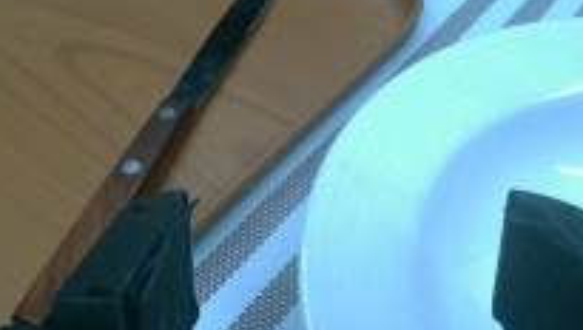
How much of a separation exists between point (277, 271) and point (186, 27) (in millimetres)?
133

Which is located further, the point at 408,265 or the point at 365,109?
the point at 365,109

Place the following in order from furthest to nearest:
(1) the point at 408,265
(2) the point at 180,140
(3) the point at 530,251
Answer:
(2) the point at 180,140
(1) the point at 408,265
(3) the point at 530,251

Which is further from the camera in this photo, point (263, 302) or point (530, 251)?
point (263, 302)

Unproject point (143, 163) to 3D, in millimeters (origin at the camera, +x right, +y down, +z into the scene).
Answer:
(-51, 0, 214)

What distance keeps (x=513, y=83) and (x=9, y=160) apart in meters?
0.178

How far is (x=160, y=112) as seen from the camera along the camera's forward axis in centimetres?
23.2

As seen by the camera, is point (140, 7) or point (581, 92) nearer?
point (581, 92)

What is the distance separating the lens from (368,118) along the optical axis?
0.622 feet

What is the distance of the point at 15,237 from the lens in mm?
200

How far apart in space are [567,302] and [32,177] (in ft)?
0.616

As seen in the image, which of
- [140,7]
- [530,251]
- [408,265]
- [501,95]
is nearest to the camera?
[530,251]

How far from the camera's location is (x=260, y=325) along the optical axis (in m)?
0.180

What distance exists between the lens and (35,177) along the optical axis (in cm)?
21.8

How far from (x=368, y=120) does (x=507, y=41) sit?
0.064m

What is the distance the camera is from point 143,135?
8.80 inches

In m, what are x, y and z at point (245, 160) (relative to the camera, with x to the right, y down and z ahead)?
(-0.016, -0.001, 0.222)

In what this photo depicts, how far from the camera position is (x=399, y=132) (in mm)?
189

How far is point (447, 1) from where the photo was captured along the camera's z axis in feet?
0.961

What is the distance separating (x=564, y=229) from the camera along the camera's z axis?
0.286 feet

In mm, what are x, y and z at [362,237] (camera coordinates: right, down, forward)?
(19, 19, 162)

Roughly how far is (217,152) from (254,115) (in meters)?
0.023

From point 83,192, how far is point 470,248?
0.425ft
